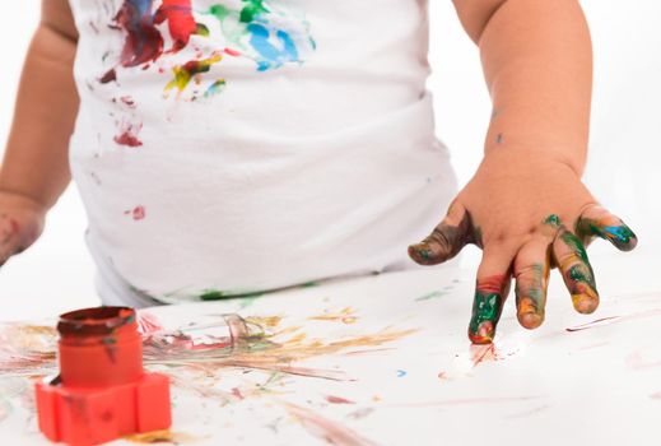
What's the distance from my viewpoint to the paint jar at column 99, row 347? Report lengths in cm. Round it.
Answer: 53 centimetres
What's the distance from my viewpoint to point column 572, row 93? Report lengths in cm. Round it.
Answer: 76 centimetres
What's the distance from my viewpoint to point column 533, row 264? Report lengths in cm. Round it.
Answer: 65 centimetres
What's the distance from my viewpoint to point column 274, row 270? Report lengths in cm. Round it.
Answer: 79 centimetres
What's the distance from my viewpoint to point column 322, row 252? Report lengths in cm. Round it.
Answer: 80 centimetres
